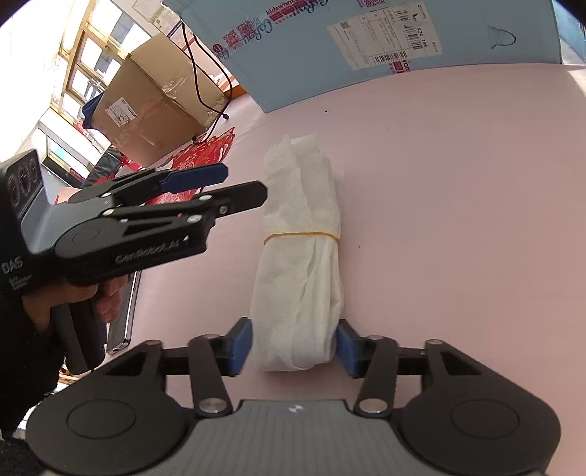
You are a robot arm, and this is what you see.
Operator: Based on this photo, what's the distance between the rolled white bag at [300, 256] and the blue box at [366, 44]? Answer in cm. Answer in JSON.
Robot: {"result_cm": 29.7}
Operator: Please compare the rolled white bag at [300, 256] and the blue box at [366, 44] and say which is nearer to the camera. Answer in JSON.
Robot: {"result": "rolled white bag"}
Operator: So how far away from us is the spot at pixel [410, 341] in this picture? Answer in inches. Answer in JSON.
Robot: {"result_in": 5.6}
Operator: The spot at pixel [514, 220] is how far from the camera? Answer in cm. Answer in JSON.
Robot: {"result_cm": 13.3}
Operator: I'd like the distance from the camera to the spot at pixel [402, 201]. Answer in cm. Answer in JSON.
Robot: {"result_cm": 19.0}
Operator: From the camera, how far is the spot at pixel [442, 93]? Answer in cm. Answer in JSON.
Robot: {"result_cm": 21.8}
